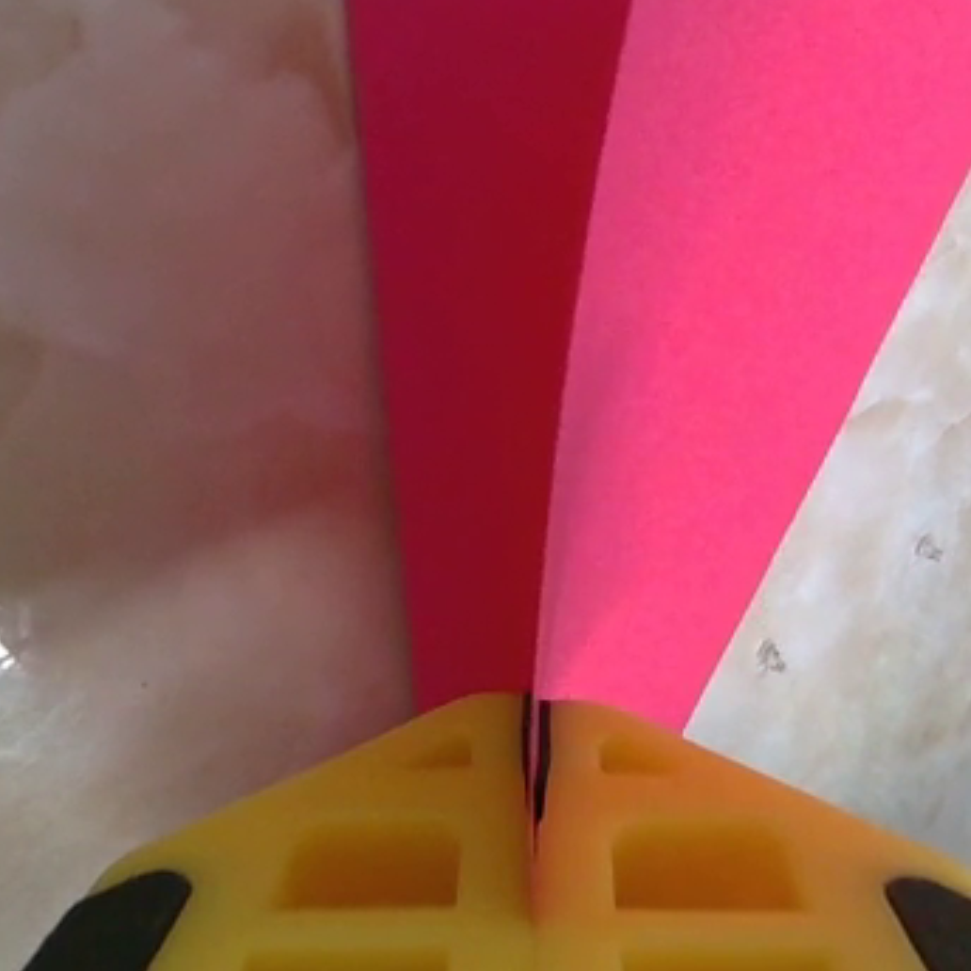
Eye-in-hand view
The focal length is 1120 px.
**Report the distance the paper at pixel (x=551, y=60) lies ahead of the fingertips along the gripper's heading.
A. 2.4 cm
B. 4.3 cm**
B.

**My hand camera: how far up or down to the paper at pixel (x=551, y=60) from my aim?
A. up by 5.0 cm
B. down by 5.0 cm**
A.

